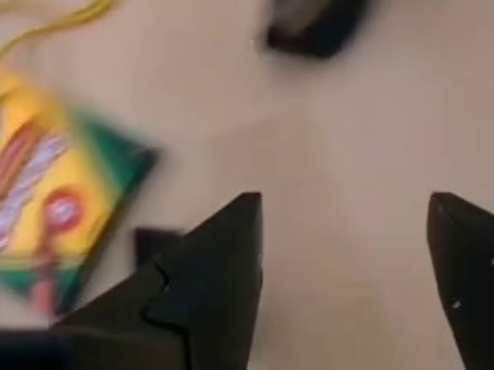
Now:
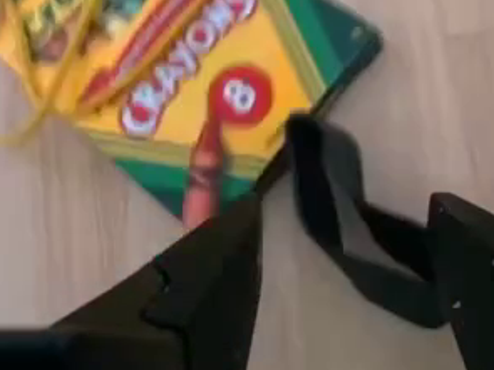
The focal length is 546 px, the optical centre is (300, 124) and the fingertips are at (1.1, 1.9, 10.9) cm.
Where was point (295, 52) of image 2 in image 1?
[97, 172]
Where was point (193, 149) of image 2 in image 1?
[33, 255]
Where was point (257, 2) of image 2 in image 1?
[68, 141]
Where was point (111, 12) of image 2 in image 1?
out of view
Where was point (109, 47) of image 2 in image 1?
out of view
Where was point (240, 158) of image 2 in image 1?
[66, 254]
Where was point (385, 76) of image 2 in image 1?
[164, 176]
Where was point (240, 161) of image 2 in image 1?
[67, 257]
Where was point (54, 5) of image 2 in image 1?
out of view
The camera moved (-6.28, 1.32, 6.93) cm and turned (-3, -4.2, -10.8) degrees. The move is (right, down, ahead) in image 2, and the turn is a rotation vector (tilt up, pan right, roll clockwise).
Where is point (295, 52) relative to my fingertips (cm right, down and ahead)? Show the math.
In image 1: (97, 172)
Lens distortion: small
Without the rotation = (97, 172) rotated by (3, 4.2, 10.8) degrees = (139, 108)
Disparity in x = 139 - 295 = -156 px
Pixels from centre = 139 - 300 = -161 px
Depth = (focal length * move right - pixels from centre * move ahead) / disparity = (546 * (-6.28) - (-161) * 6.93) / (-156) = (-3428.88 - (-1115.73)) / (-156) = -2313.15 / (-156) = 14.8 cm
Right of the camera = (x - centre x) * depth / focal length = (295 - 300) * 14.8 / 546 = -0.1 cm
Down from the camera = (y - centre y) * depth / focal length = (52 - 124) * 14.8 / 546 = -2.0 cm
From the fingertips = (right, down, depth) - fingertips = (-0.1, -2.0, 14.8) - (1.1, 1.9, 10.9) = (-1.2, -3.9, 3.9) cm
Between the fingers? no
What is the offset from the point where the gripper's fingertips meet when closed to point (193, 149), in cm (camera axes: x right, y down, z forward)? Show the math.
In image 1: (33, 255)
Lens distortion: small
Without the rotation = (33, 255) rotated by (3, 4.2, 10.8) degrees = (67, 175)
Disparity in x = 67 - 193 = -126 px
Pixels from centre = 67 - 300 = -233 px
Depth = (focal length * move right - pixels from centre * move ahead) / disparity = (546 * (-6.28) - (-233) * 6.93) / (-126) = (-3428.88 - (-1614.69)) / (-126) = -1814.19 / (-126) = 14.4 cm
Right of the camera = (x - centre x) * depth / focal length = (193 - 300) * 14.4 / 546 = -2.8 cm
Down from the camera = (y - centre y) * depth / focal length = (149 - 124) * 14.4 / 546 = 0.7 cm
From the fingertips = (right, down, depth) - fingertips = (-2.8, 0.7, 14.4) - (1.1, 1.9, 10.9) = (-3.9, -1.2, 3.5) cm
Between the fingers? no
